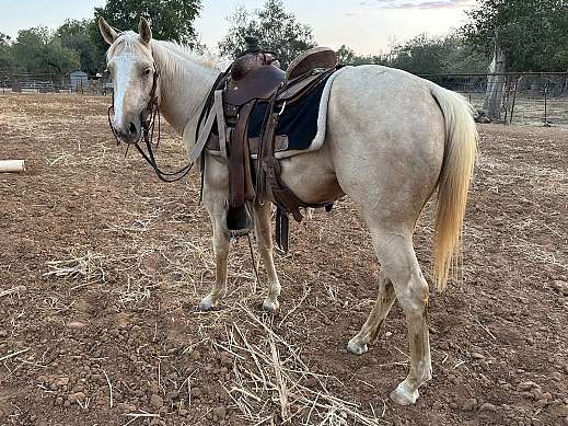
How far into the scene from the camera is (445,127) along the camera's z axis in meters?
2.11

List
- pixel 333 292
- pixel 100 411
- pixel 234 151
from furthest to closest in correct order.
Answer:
1. pixel 333 292
2. pixel 234 151
3. pixel 100 411

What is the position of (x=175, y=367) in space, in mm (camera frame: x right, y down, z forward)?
(-650, 925, 2515)

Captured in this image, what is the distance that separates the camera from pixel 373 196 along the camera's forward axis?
2129mm

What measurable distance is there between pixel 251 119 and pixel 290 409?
5.41 ft

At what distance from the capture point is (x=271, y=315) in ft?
10.2

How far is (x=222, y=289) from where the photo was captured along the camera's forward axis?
318 centimetres

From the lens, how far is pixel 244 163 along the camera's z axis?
262 centimetres

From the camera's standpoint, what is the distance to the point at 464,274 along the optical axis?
3749 millimetres

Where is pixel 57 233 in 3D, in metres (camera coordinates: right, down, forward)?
(-2.34, 0.22, 4.34)

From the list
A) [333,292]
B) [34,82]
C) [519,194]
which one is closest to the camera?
[333,292]

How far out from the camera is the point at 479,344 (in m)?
2.80

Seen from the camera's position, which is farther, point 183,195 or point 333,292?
point 183,195

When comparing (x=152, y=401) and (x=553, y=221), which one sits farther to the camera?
(x=553, y=221)

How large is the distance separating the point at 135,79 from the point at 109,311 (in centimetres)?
164

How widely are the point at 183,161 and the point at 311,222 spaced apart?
3894mm

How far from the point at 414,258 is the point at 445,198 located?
360mm

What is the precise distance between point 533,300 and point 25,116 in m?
14.5

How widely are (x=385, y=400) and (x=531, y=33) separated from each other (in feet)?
75.7

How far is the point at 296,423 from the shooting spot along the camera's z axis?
2.16 metres

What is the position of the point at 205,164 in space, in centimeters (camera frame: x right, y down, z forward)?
(-54, -33, 288)

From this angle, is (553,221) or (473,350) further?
(553,221)

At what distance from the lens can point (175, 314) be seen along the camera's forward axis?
3.06 metres
